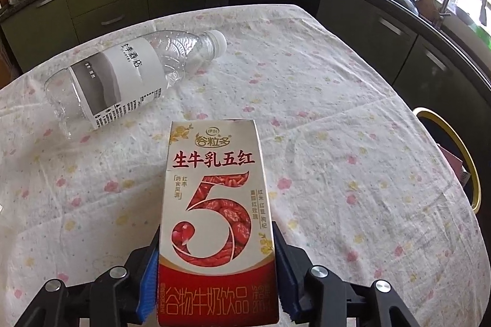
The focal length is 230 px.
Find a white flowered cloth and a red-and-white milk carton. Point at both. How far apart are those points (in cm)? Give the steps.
White flowered cloth: pixel (363, 191), depth ≈ 15.1 cm
Red-and-white milk carton: pixel (217, 276), depth ≈ 8.6 cm
Difference in the image plane ≈ 11.9 cm
Depth difference = 15.1 - 8.6 = 6.5 cm
Straight-line distance = √(difference in the image plane² + depth difference²) = √(11.9² + 6.5²) = 13.6 cm
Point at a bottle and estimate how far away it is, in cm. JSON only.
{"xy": [105, 86], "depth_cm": 14.2}
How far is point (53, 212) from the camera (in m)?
0.138
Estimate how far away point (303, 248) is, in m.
0.130
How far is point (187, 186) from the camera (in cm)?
10.8
